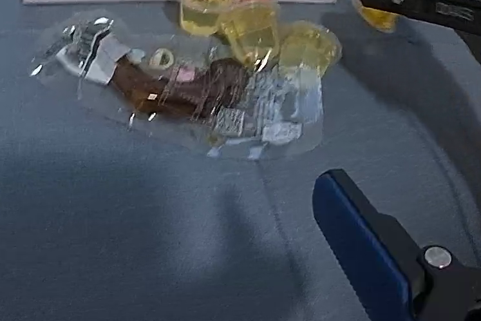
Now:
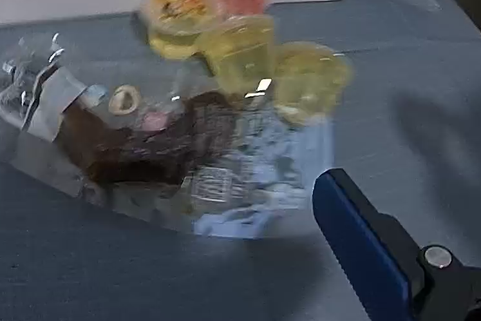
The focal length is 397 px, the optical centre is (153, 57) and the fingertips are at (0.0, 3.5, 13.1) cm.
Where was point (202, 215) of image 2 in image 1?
[223, 143]
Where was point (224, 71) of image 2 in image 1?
[239, 45]
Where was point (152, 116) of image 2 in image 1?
[184, 71]
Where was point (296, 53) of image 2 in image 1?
[295, 31]
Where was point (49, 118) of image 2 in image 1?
[105, 66]
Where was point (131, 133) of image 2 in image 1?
[167, 82]
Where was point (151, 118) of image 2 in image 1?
[183, 72]
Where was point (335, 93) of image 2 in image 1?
[325, 60]
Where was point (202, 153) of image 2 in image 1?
[222, 98]
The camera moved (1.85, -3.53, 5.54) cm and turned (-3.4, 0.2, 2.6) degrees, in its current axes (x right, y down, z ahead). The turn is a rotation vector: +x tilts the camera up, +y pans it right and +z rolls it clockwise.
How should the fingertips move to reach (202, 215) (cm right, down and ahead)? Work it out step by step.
Same point in image 1: (223, 143)
Lens distortion: large, but it mostly cancels out here
Corrected for the turn = (223, 143) rotated by (3.4, -0.2, -2.6) degrees = (224, 115)
Shift in y = 115 - 215 = -100 px
Pixels from centre = 115 - 57 = 58 px
Depth = (focal length * move down - pixels from centre * move ahead) / shift = (397 * (-3.53) - 58 * 5.54) / (-100) = (-1401.41 - 321.32) / (-100) = -1722.73 / (-100) = 17.2 cm
Right of the camera ≈ 2.3 cm
Down from the camera ≈ 7.3 cm
Offset = (right, down, depth) - fingertips = (2.3, 7.3, 17.2) - (0.0, 3.5, 13.1) = (2.3, 3.8, 4.1) cm
Is that point where the fingertips would close? no
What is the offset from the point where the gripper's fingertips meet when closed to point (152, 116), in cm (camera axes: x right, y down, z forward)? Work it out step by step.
Same point in image 1: (184, 71)
Lens distortion: small
Corrected for the turn = (184, 71) rotated by (3.4, -0.2, -2.6) degrees = (183, 46)
Shift in y = 46 - 116 = -70 px
Pixels from centre = 46 - 57 = -11 px
Depth = (focal length * move down - pixels from centre * move ahead) / shift = (397 * (-3.53) - (-11) * 5.54) / (-70) = (-1401.41 - (-60.94)) / (-70) = -1340.47 / (-70) = 19.1 cm
Right of the camera = (x - centre x) * depth / focal length = (152 - 153) * 19.1 / 397 = 0.0 cm
Down from the camera = (y - centre y) * depth / focal length = (116 - 57) * 19.1 / 397 = 2.8 cm
Offset = (right, down, depth) - fingertips = (0.0, 2.8, 19.1) - (0.0, 3.5, 13.1) = (0.0, -0.7, 6.0) cm
Is that point where the fingertips would close? no
